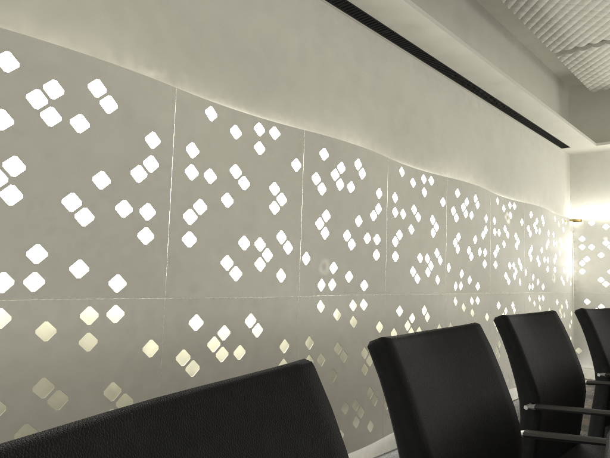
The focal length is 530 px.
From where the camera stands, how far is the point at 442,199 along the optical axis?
120 inches

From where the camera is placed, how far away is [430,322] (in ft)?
9.06

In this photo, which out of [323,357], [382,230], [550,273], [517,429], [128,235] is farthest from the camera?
[550,273]

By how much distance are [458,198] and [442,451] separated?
241 centimetres

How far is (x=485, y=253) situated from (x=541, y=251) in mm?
1070

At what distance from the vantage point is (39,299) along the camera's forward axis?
1346mm

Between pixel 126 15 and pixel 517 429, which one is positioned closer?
pixel 517 429

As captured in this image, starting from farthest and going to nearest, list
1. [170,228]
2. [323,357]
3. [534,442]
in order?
[323,357] → [170,228] → [534,442]

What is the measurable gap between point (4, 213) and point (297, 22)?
139 centimetres

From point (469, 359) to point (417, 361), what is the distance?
0.21 meters

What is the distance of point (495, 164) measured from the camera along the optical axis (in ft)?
11.9

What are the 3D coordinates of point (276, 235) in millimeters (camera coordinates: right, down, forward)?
(-109, 26, 2040)

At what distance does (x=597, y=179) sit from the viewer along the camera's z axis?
4.75m

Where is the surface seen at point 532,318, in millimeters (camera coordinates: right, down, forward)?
(669, 262, 1555)

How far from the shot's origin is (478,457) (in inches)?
35.9

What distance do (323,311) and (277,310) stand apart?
0.29m

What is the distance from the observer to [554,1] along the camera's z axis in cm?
311

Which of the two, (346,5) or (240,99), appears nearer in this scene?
(240,99)

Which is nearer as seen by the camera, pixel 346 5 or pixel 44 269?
pixel 44 269

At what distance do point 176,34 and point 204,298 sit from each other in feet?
2.83

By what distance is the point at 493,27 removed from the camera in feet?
12.1

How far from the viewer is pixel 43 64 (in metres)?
1.34

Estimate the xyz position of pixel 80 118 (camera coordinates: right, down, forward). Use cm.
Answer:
(-63, -31, 148)
